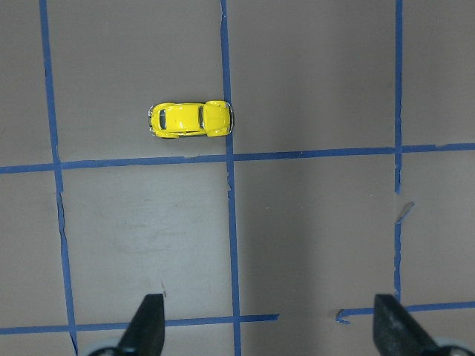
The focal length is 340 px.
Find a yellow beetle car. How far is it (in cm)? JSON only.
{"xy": [172, 120], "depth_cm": 44.1}
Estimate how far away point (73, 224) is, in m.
0.485
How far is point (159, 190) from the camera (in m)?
0.485
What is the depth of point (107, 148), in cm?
47.7
